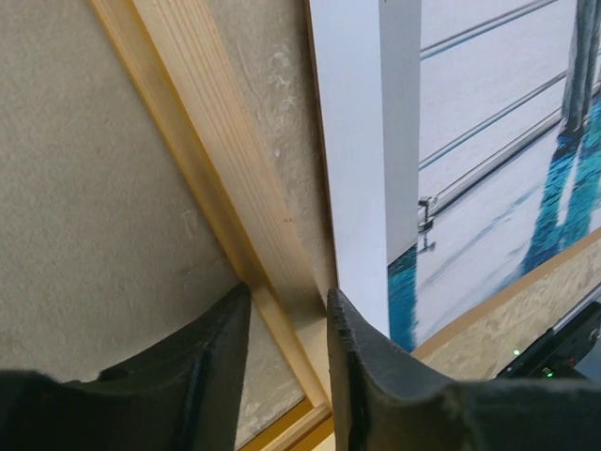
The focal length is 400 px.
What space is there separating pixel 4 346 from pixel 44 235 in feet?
0.117

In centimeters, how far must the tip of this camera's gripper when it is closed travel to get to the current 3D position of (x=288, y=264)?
1.3

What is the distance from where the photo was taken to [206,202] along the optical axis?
12.8 centimetres

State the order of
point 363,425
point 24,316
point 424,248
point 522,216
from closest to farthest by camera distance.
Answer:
1. point 363,425
2. point 24,316
3. point 424,248
4. point 522,216

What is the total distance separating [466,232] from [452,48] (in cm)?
9.5

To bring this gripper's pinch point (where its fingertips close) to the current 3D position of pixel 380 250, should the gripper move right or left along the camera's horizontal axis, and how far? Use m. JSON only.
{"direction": "right", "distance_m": 0.040}

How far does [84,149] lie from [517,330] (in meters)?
0.315

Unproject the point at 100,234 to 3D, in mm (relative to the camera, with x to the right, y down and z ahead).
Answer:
(-57, 3, 115)

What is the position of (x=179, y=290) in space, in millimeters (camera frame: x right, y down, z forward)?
(-40, 22, 136)

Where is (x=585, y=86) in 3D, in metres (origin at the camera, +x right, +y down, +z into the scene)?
(0.153, -0.074, 0.211)

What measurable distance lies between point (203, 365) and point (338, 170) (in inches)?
3.41

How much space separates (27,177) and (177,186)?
3.7 centimetres

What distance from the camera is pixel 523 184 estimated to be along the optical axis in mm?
219

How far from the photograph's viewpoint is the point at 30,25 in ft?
0.293

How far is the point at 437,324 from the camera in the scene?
0.231 metres

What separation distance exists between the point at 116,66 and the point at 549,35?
182mm

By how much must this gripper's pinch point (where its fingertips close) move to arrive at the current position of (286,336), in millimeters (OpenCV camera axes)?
(-1, 22, 23)

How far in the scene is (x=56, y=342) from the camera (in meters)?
0.122

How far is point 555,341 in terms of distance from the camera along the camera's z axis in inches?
14.11

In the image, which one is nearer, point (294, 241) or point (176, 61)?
point (176, 61)

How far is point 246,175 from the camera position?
13.1 centimetres

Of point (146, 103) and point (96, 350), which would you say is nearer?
point (146, 103)

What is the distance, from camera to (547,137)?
8.34 inches

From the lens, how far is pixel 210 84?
0.374 feet

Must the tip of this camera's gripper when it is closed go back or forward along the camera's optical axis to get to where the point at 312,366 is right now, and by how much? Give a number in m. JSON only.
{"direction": "forward", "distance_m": 0.039}

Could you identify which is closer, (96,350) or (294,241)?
(96,350)

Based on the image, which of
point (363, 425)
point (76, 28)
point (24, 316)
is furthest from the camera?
point (24, 316)
